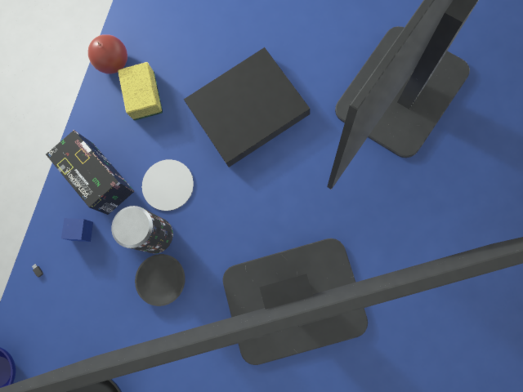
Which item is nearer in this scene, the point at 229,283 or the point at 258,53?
the point at 229,283

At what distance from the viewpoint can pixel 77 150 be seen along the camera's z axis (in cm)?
76.7

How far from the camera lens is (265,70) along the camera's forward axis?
81.9 cm

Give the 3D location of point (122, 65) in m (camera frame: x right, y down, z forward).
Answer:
(-0.266, -0.249, 0.846)

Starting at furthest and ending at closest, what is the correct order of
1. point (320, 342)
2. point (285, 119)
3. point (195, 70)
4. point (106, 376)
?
point (195, 70) → point (285, 119) → point (320, 342) → point (106, 376)

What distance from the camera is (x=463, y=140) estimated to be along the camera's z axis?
2.598 feet

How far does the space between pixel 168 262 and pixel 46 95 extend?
1268 mm

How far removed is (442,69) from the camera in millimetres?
811

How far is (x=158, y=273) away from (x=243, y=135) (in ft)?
0.95

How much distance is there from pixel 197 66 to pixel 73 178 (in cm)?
31.6

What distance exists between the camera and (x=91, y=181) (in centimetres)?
75.3

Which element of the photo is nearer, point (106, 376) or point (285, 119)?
point (106, 376)

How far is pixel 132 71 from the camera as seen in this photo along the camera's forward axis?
83.0cm

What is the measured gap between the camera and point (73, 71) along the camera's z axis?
5.709 ft

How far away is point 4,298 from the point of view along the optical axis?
804mm

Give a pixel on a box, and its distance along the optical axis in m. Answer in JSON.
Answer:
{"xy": [89, 173], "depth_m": 0.756}

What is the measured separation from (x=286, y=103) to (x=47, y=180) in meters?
0.47

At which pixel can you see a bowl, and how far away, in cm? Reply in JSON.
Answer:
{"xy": [159, 279], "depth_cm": 78.3}

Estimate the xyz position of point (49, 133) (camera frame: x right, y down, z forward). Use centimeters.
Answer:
(-81.2, -23.9, 169.5)
